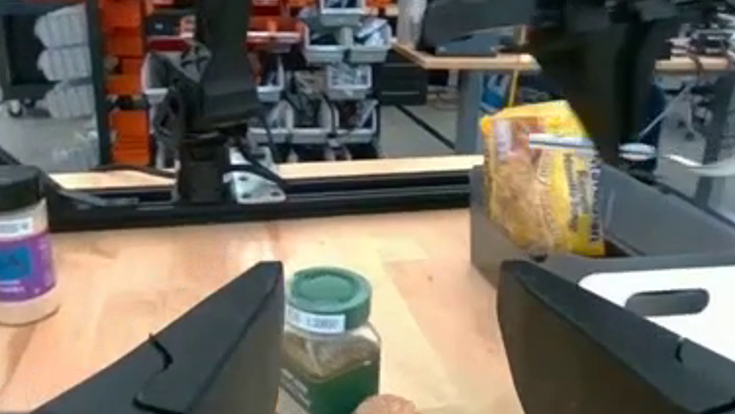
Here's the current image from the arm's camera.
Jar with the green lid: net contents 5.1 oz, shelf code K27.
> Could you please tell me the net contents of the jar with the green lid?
5.1 oz
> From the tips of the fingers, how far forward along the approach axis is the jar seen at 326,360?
About 15 cm
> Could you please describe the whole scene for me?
Two dark gripper fingers reach over a light wooden table that holds a green-lidded jar and, at the left, a dark-lidded jar with a purple label. On the right, a yellow packet sits in a grey bin beside a white object with a slot-shaped hole. Behind the table are black robotic equipment and a workshop with orange and pale storage bins.
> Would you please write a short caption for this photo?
A robot gripper faces seasoning jars and a yellow packet on a wooden workbench.
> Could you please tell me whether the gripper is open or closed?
It is open.
